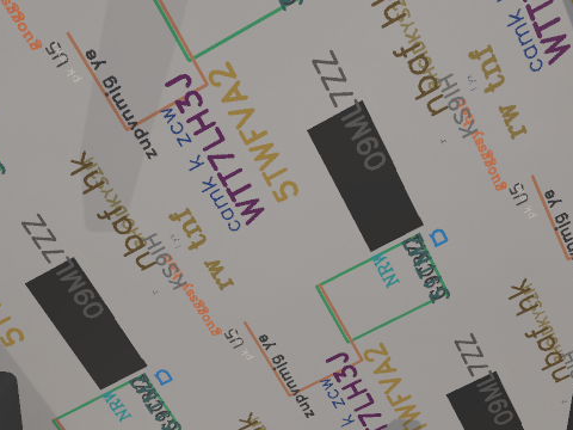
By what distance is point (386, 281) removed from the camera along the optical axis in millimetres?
120

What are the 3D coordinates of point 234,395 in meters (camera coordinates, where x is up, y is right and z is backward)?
(-0.044, -0.013, -0.127)

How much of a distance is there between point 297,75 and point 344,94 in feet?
0.035

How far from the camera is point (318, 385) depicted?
0.414ft

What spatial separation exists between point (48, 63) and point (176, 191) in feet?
0.120

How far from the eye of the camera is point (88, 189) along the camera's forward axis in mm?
114

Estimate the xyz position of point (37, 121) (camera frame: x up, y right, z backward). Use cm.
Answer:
(2.0, -5.3, -11.1)

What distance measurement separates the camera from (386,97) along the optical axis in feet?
0.360

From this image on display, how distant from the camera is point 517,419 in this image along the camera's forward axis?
0.422 feet

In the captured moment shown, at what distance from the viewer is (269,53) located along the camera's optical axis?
0.353 ft

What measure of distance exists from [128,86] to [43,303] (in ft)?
0.177

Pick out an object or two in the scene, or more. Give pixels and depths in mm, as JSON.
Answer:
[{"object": "tray", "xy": [296, 210], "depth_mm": 116}]

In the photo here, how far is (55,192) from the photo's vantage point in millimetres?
114

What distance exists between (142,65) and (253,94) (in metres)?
0.024

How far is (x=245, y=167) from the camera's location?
0.113m
